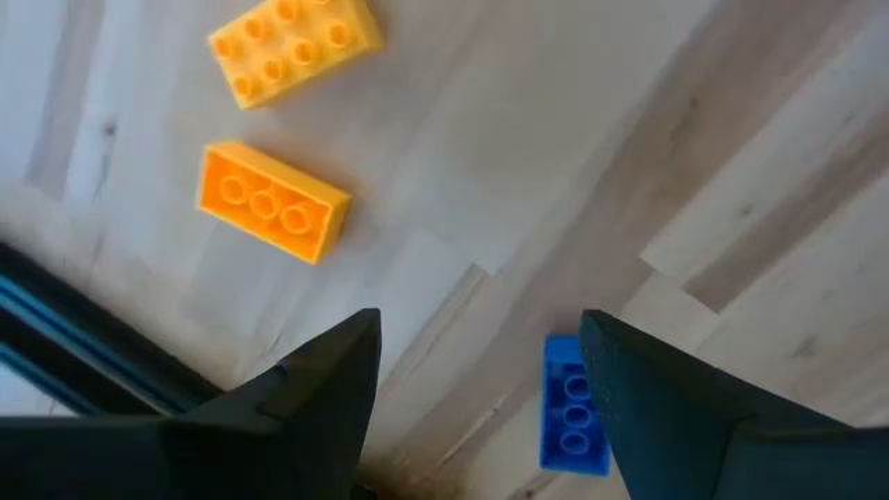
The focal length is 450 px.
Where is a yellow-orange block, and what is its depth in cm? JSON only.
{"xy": [260, 195], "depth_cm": 20.4}
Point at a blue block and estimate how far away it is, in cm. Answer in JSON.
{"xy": [575, 452], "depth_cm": 21.5}
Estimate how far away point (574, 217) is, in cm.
19.8
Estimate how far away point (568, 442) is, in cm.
21.7
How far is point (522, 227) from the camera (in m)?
0.20
